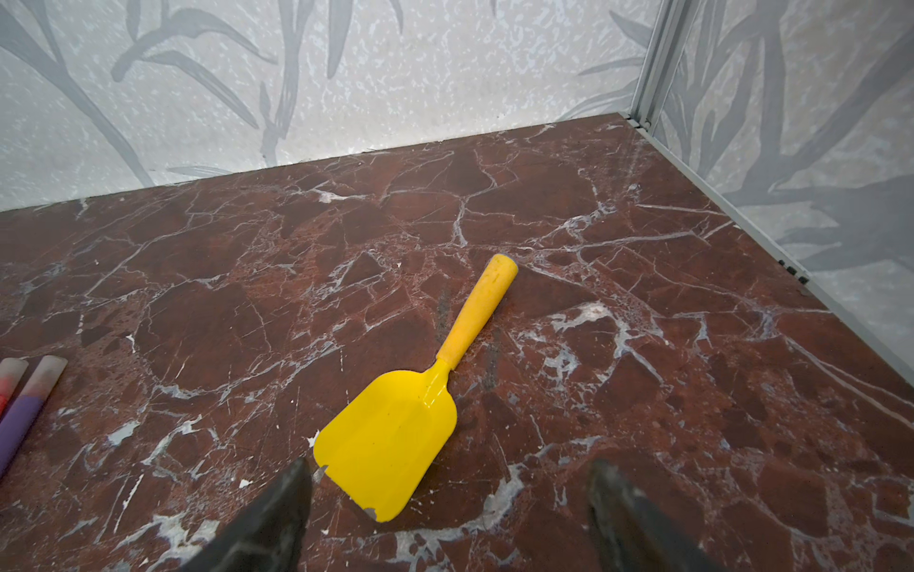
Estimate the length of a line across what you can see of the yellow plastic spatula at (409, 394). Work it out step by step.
Actual size: about 19.4 cm
Endpoints: (347, 493), (500, 254)
Size in pixels = sqrt((500 - 347)^2 + (493 - 254)^2) = 284 px
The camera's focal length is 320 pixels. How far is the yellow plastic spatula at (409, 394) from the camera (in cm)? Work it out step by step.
Depth = focal length * actual size / size in pixels = 320 * 19.4 / 284 = 21.9 cm
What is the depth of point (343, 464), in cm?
19.9
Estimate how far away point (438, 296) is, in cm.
30.0
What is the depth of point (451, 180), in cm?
41.7
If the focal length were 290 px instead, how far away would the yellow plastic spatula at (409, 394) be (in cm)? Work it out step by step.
Depth = focal length * actual size / size in pixels = 290 * 19.4 / 284 = 19.8 cm
